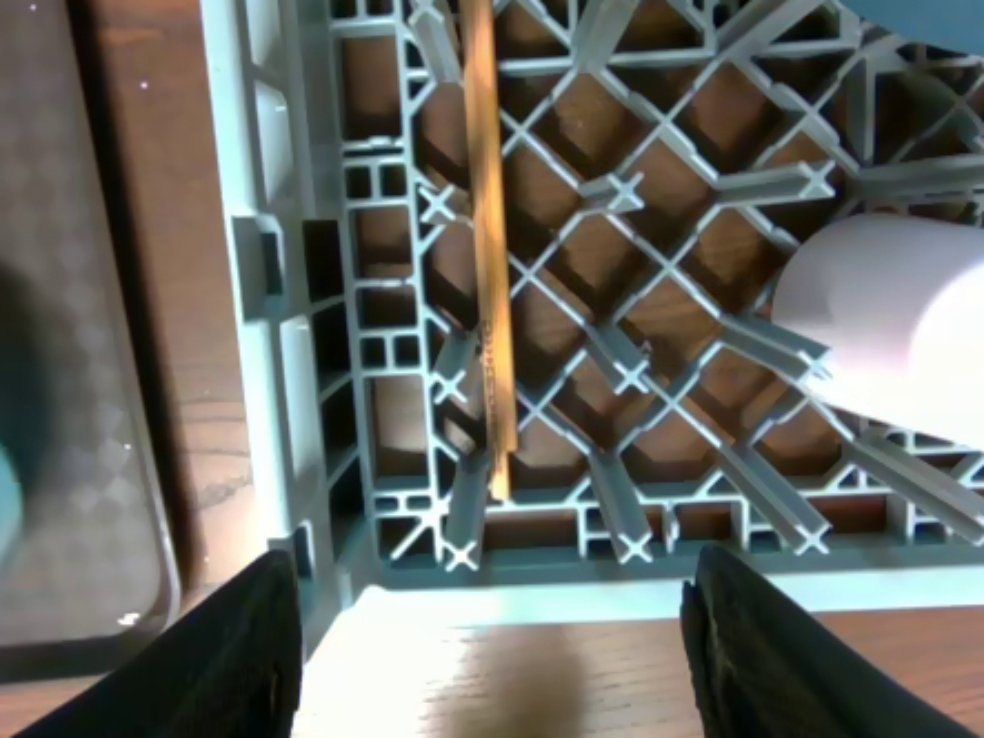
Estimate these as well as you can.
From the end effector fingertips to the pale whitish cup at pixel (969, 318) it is 16.4 cm.
